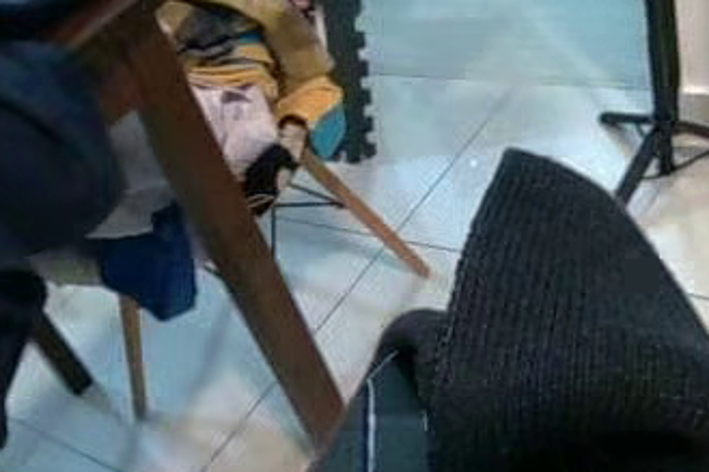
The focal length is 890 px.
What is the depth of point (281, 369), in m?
0.876
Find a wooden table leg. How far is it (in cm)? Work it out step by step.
Position in the image: (179, 134)
Edge pixels: (208, 251), (256, 227)
Size in pixels = sqrt((256 - 208)**2 + (251 - 227)**2) = 54 px
Actual size ~ 4.8 cm
Depth = focal length * actual size / size in pixels = 890 * 4.8 / 54 = 79.1 cm
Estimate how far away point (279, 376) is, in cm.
88.4
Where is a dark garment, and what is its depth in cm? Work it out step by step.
Position in the image: (147, 268)
Edge pixels: (137, 236), (174, 317)
Size in pixels = sqrt((174 - 137)**2 + (317 - 236)**2) = 89 px
Actual size ~ 9.4 cm
Depth = focal length * actual size / size in pixels = 890 * 9.4 / 89 = 94.0 cm
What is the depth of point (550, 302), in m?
0.080
